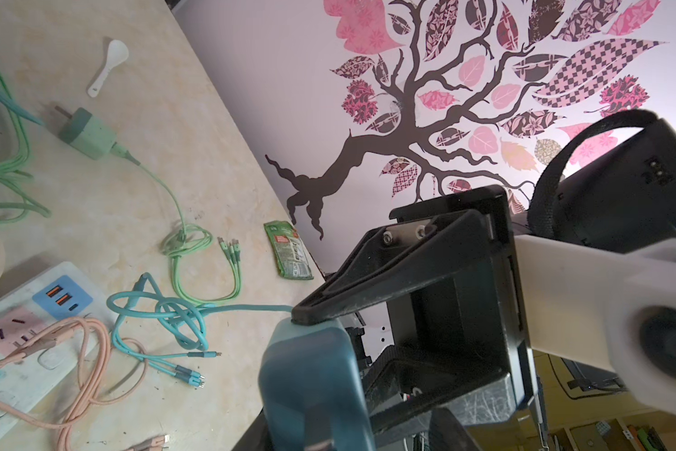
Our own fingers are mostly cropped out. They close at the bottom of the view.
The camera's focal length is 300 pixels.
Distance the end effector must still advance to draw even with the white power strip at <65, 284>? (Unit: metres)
In the gripper's forward direction, the gap from the tips to the white power strip at <65, 284> measures 0.195 m.
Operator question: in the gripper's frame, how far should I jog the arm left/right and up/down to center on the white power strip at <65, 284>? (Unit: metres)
To line the gripper up with the white power strip at <65, 284> in its own frame, it should move 0.277 m left and 0.069 m down.
